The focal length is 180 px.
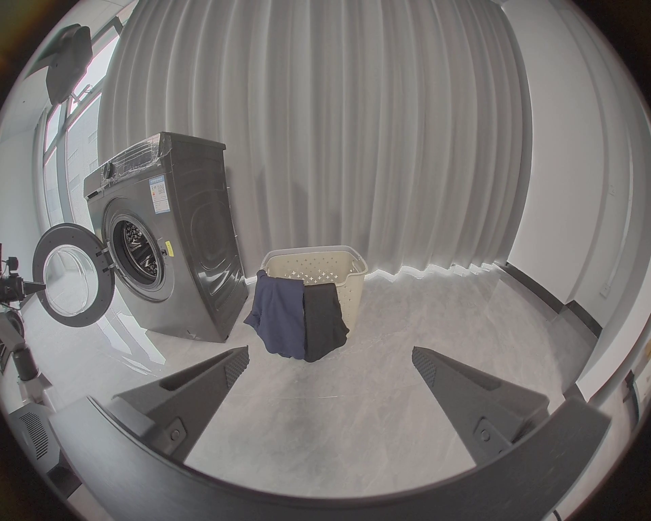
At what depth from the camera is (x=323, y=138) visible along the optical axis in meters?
0.823

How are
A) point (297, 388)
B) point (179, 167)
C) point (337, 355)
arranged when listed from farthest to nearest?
point (337, 355)
point (297, 388)
point (179, 167)

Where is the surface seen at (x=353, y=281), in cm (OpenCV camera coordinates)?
(9.2, 7.3, 59.3)

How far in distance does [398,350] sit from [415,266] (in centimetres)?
73.7

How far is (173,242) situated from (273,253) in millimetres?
393

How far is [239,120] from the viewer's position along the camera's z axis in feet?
2.409

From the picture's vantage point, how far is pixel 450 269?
1.274 m

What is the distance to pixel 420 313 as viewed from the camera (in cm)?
87.4

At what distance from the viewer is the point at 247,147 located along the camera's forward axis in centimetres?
83.5

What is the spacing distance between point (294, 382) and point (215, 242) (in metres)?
0.640

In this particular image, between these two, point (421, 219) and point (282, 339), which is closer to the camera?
point (282, 339)

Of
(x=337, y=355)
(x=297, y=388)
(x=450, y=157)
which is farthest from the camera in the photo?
(x=450, y=157)

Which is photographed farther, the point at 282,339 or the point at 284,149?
the point at 284,149

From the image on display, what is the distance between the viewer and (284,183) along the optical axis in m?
0.948

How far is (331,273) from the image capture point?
0.843 metres

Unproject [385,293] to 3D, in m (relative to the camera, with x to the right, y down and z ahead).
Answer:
(0.366, 0.204, 1.048)

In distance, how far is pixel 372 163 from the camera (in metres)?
0.886

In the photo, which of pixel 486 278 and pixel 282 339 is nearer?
pixel 282 339

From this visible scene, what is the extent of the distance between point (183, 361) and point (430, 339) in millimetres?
1135

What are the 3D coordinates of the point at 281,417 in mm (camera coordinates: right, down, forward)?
(-147, 514, 446)

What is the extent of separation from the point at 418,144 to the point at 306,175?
655mm

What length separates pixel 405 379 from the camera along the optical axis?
55.7 cm

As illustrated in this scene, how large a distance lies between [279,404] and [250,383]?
0.473ft
